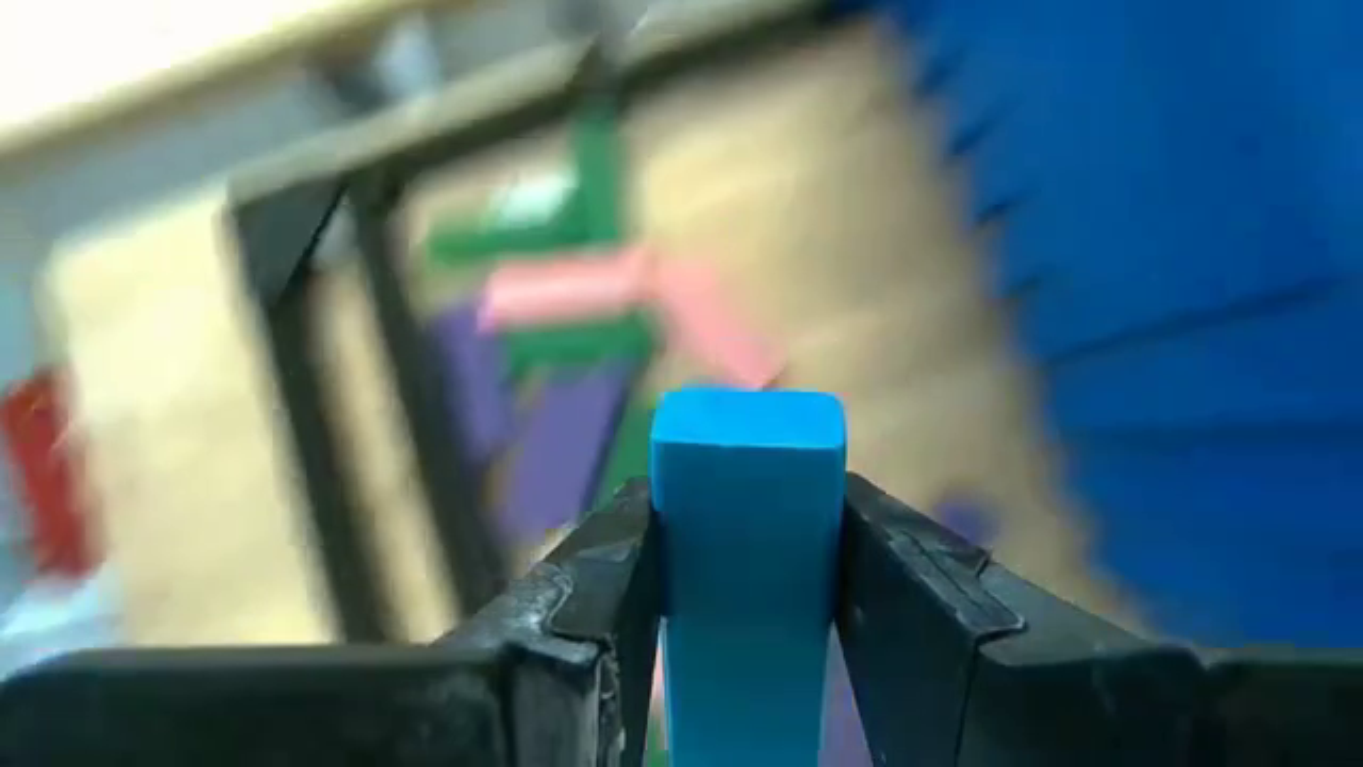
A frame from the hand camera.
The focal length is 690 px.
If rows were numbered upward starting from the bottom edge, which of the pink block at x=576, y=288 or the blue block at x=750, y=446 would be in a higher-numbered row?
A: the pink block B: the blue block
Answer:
A: the pink block
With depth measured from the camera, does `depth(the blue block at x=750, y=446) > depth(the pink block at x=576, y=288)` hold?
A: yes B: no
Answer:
B: no
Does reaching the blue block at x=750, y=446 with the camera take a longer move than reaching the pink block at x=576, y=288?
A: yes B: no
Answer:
B: no
